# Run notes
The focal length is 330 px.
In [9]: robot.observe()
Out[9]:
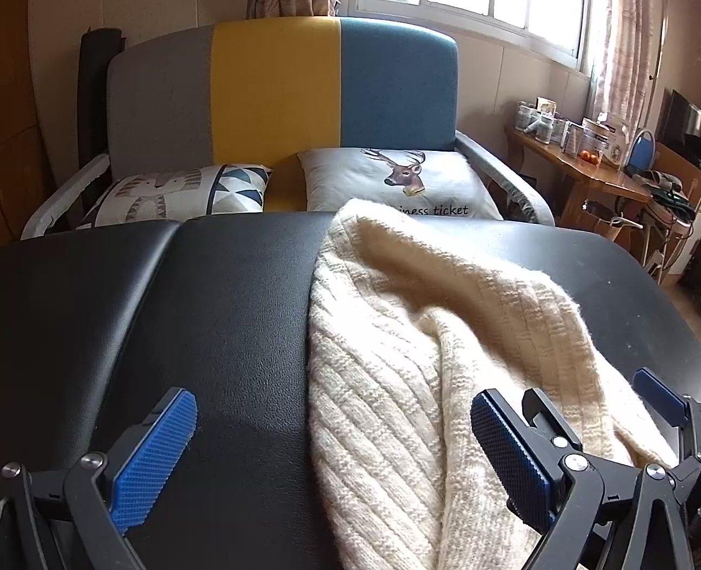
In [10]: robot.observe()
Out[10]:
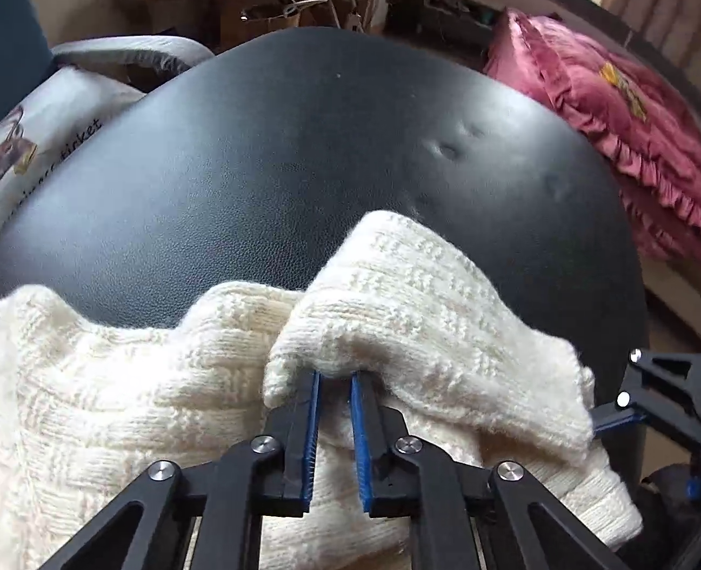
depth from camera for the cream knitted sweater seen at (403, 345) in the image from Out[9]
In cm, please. 29.1
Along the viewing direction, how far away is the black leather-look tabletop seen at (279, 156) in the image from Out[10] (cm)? 23.7
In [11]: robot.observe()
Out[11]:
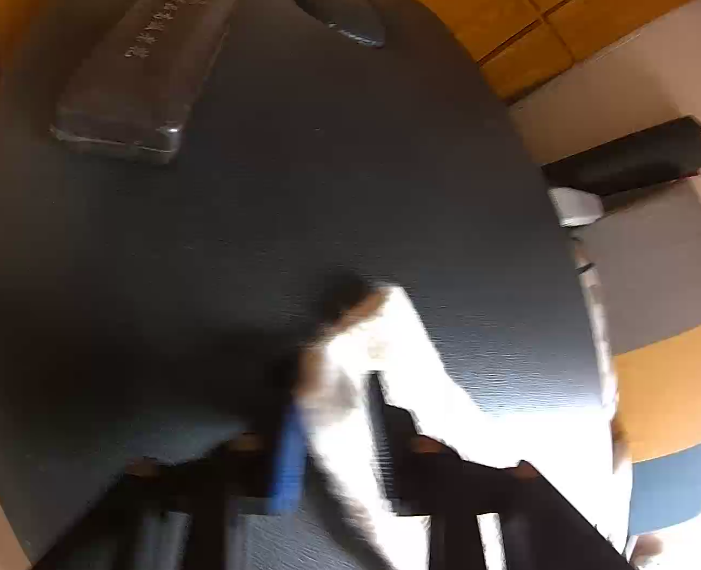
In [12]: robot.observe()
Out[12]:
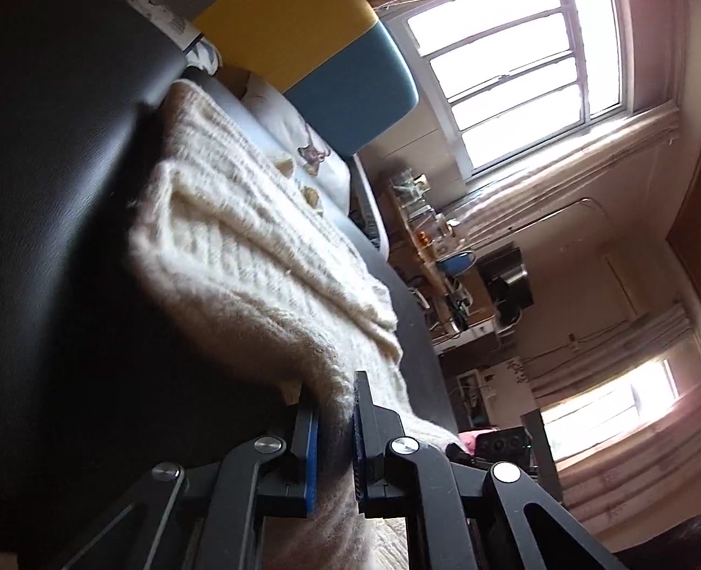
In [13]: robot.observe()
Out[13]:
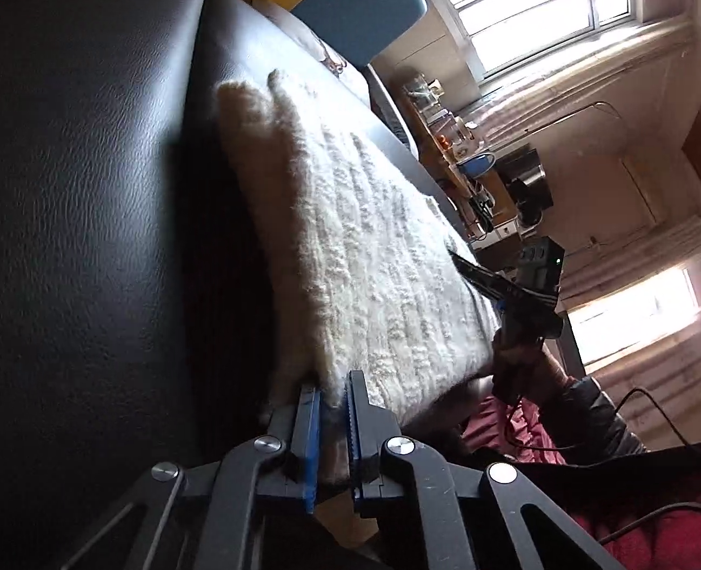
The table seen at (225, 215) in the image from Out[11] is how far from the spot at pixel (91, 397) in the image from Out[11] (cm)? 9.6
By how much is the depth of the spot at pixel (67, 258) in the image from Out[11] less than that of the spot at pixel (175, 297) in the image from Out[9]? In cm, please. 24.9
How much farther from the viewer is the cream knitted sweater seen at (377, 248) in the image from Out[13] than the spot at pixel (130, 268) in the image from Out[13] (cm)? 9.2
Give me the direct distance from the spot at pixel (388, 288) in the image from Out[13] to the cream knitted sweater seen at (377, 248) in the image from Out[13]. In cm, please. 2.6
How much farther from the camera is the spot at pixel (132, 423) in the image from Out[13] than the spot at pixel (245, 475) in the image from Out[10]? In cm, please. 3.0
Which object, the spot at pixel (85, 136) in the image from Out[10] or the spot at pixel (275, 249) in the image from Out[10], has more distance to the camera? spot at pixel (85, 136) in the image from Out[10]
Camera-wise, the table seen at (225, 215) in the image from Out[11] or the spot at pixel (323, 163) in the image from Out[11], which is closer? table seen at (225, 215) in the image from Out[11]
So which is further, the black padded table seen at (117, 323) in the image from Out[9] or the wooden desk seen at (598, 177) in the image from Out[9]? wooden desk
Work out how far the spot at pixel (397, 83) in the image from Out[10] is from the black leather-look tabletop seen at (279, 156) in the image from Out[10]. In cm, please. 19.4
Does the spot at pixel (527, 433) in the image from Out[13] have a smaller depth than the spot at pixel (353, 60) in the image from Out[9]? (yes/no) no
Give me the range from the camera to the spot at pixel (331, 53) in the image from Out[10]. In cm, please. 35.3
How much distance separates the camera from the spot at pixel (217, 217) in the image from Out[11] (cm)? 13.5
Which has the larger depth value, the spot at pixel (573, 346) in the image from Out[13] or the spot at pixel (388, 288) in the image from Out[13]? spot at pixel (573, 346) in the image from Out[13]
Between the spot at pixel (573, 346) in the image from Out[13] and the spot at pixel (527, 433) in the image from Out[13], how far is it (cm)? 210.1
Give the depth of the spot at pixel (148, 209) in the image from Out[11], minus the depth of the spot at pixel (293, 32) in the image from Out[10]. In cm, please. -26.9
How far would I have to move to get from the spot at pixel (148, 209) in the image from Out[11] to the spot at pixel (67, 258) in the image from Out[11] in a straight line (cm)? 4.1
